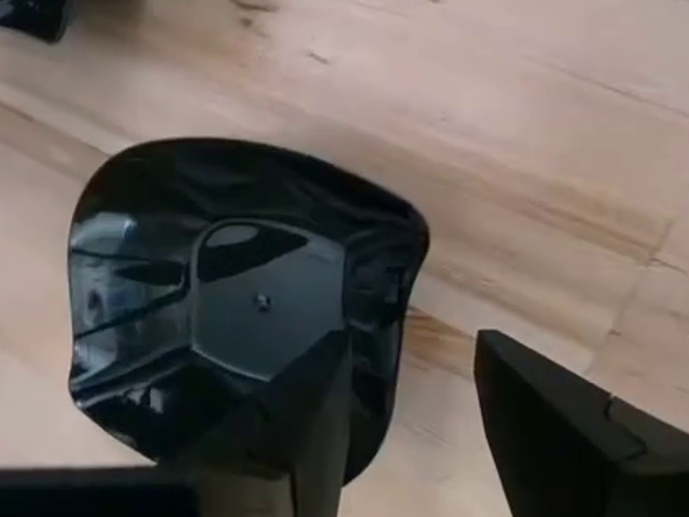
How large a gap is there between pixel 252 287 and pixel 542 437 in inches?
2.82

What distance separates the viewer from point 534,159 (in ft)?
0.363

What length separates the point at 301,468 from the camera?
0.062 metres

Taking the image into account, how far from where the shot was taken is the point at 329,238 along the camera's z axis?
0.112 m

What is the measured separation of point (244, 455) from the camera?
0.196 feet

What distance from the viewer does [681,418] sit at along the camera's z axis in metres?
0.109

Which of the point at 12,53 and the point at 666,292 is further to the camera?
the point at 12,53

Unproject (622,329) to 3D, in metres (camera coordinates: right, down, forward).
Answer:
(0.059, 0.015, 0.111)

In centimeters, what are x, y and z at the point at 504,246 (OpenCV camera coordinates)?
(3.6, -0.3, 11.8)

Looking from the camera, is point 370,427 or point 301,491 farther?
point 370,427

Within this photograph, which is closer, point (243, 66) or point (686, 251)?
point (686, 251)

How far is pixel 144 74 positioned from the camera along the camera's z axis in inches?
5.90

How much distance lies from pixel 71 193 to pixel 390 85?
11.2 cm

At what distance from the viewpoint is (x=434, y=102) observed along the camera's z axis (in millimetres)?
117

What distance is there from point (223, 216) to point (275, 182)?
1.5 centimetres

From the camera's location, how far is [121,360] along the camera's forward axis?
5.37 inches

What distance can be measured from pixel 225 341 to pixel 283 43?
73mm

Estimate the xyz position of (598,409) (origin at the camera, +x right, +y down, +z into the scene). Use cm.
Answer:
(3.4, 2.0, 6.9)

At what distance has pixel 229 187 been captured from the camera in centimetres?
11.5

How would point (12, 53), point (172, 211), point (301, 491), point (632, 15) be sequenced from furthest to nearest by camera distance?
point (12, 53) > point (172, 211) > point (632, 15) > point (301, 491)

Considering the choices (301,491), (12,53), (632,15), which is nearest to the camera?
(301,491)

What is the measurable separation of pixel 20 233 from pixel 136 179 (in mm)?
97

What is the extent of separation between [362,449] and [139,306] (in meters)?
0.063
